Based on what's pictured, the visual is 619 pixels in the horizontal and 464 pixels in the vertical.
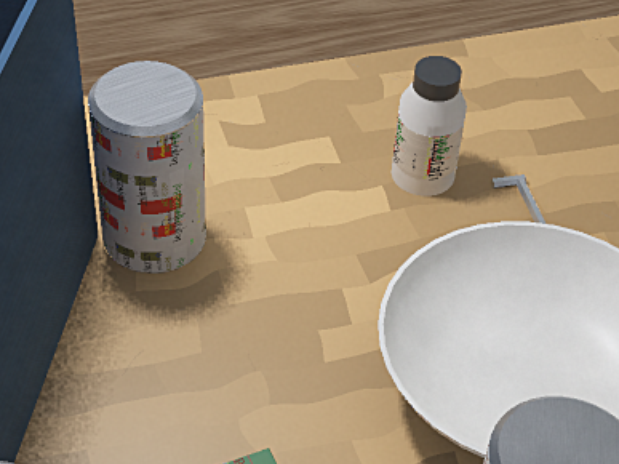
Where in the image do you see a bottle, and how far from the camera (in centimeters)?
[429, 128], 84.6 centimeters

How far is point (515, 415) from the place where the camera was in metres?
0.63

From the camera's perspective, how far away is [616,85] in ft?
3.21

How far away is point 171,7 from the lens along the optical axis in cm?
217.3

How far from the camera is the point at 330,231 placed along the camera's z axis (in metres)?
0.86

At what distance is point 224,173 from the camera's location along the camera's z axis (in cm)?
89.5

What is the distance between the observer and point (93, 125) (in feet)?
2.49

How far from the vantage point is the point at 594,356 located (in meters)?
0.79
